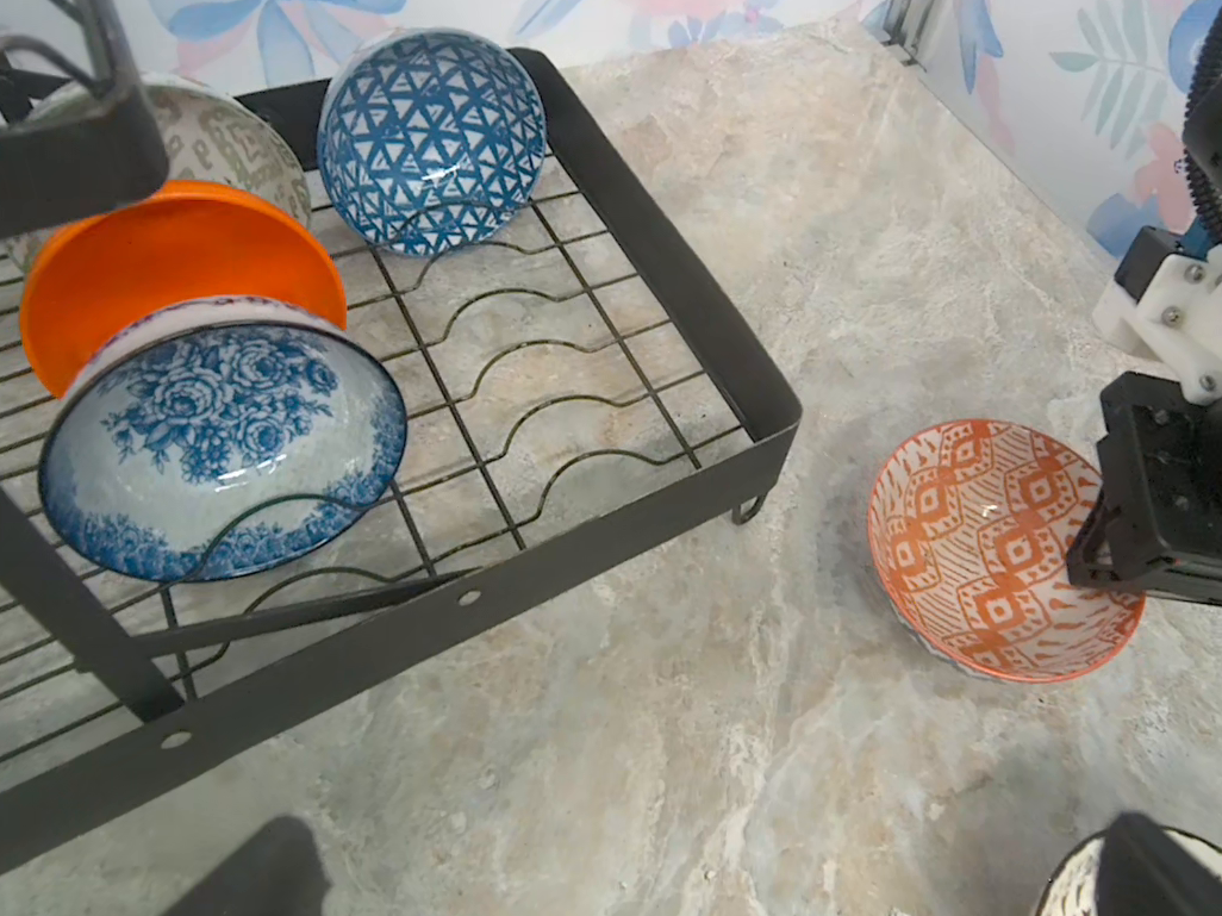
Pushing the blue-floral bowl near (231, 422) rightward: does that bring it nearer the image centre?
yes
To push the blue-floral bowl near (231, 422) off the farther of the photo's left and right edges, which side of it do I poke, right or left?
left
